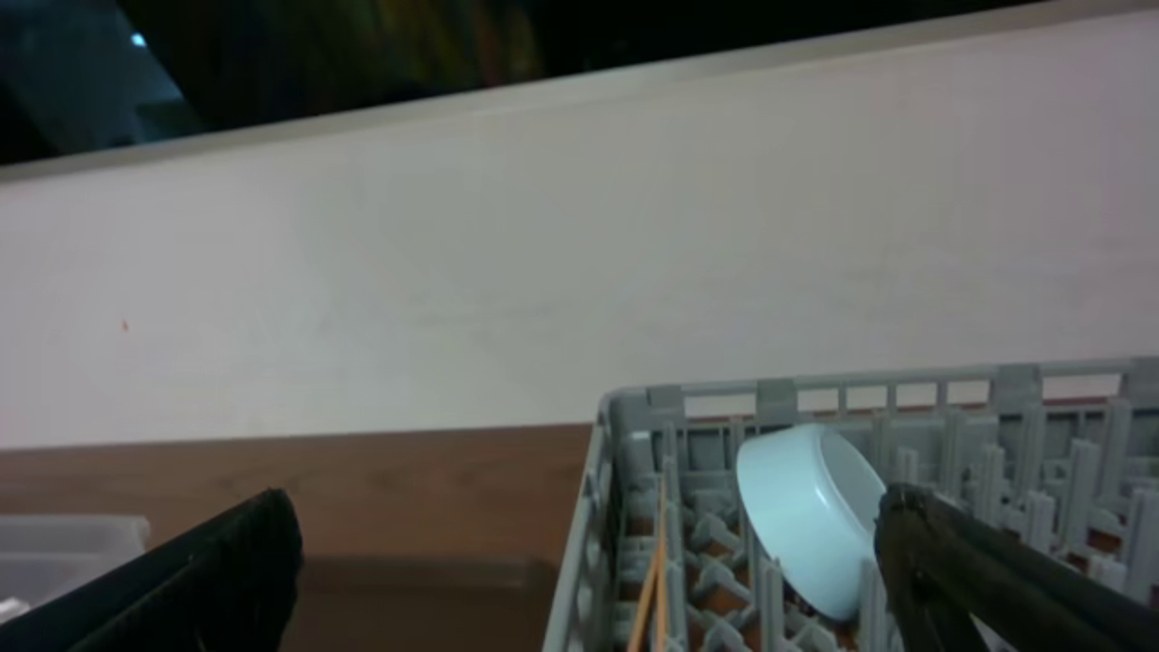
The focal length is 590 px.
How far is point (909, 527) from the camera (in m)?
0.08
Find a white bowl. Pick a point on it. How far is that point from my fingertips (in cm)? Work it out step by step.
Where the fingertips would meet: at (572, 539), depth ~ 9.5 cm
White bowl: at (806, 479), depth ~ 33.7 cm
Ahead = object depth - fingertip depth = 33.7 - 9.5 = 24.2 cm
Right of the fingertips ~ 13.4 cm
Down from the fingertips ~ 5.5 cm
Distance = sqrt(ahead**2 + right**2 + down**2) = sqrt(24.2**2 + 13.4**2 + 5.5**2) = 28.2 cm
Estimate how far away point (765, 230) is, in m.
0.59
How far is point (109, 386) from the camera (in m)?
0.78
